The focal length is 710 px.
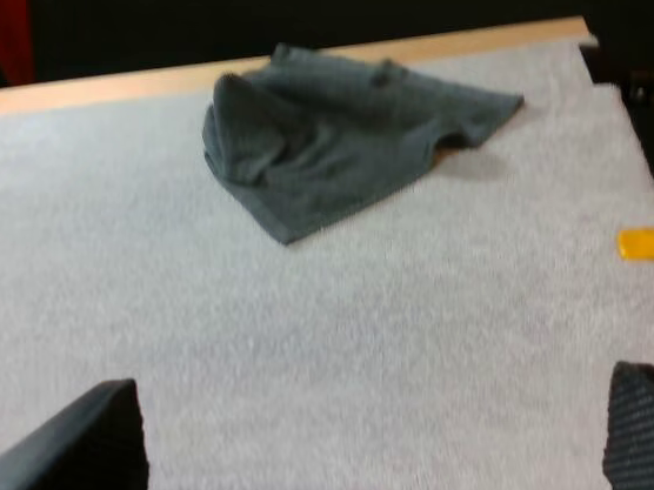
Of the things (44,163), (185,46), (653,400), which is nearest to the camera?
(653,400)

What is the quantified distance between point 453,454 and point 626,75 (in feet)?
1.43

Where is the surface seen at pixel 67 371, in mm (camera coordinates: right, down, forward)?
(-174, 85, 485)

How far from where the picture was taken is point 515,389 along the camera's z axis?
41.3 centimetres

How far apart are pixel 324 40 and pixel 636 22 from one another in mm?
511

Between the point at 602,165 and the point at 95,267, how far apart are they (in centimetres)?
40.0

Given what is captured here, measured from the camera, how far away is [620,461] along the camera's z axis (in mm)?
105

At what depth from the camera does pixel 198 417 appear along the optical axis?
436mm

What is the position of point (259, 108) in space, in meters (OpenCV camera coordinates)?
(-0.060, -0.121, 0.638)

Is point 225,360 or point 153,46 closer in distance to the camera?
point 225,360

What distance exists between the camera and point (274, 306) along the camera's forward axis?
1.629 feet

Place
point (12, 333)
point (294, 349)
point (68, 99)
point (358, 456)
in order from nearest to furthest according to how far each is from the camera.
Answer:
point (358, 456) → point (294, 349) → point (12, 333) → point (68, 99)

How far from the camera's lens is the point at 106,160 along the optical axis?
0.68 meters

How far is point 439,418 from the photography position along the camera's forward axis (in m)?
0.41

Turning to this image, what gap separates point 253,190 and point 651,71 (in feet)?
1.26

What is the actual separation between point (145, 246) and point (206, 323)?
0.11 metres

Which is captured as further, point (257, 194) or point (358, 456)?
point (257, 194)

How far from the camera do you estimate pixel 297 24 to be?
121.7 centimetres

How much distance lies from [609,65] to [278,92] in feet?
1.01

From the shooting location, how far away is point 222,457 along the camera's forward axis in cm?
41.2

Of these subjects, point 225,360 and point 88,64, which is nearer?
point 225,360

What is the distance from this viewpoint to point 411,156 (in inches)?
23.30

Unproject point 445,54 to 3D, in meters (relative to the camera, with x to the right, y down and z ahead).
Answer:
(0.118, -0.191, 0.723)
